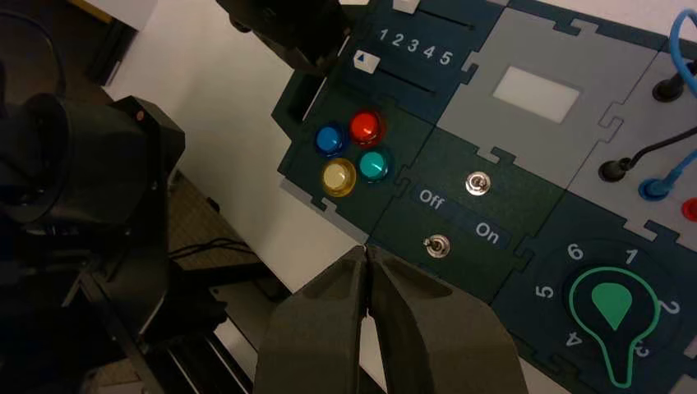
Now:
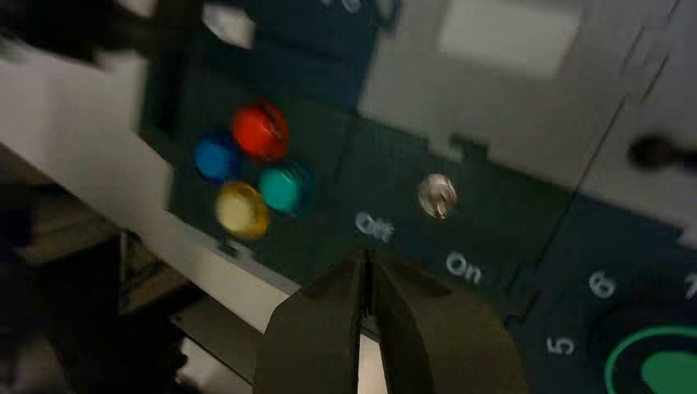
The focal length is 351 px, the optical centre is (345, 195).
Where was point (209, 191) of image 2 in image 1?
[319, 162]
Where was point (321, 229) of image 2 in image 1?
[394, 196]
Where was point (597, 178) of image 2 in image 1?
[579, 182]
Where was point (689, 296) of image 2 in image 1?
[628, 262]
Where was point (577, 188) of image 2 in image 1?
[567, 187]
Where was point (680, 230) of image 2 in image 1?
[625, 219]
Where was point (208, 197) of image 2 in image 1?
[317, 165]
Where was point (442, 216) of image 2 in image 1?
[478, 197]
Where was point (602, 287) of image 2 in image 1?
[576, 253]
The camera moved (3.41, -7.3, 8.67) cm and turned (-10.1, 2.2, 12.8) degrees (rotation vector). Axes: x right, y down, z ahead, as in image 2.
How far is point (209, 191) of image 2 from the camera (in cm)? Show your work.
In image 1: (319, 162)
Lens distortion: small
With the camera's turn undone = (319, 162) rotated by (10.1, -2.2, -12.8) degrees = (290, 107)
Disparity in y = 107 − 191 = -84 px
Pixels from centre = 107 − 195 = -88 px
Depth = (focal length × move down − pixels from centre × move ahead) / disparity = (351 × (-7.3) − (-88) × 8.67) / (-84) = (-2562.3 − (-762.96)) / (-84) = -1799.34 / (-84) = 21.4 cm
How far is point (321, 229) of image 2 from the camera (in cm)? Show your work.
In image 1: (394, 196)
Lens distortion: small
With the camera's turn undone = (394, 196) rotated by (10.1, -2.2, -12.8) degrees = (373, 125)
Disparity in y = 125 − 229 = -104 px
Pixels from centre = 125 − 195 = -70 px
Depth = (focal length × move down − pixels from centre × move ahead) / disparity = (351 × (-7.3) − (-70) × 8.67) / (-104) = (-2562.3 − (-606.9)) / (-104) = -1955.4 / (-104) = 18.8 cm
